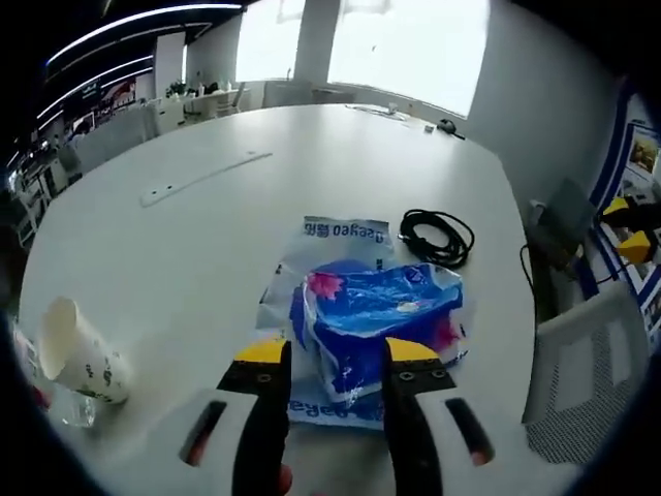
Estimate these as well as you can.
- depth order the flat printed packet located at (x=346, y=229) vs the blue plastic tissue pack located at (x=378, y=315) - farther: The flat printed packet
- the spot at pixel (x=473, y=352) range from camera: 0.164 m
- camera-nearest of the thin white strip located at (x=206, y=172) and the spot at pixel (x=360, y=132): The thin white strip located at (x=206, y=172)
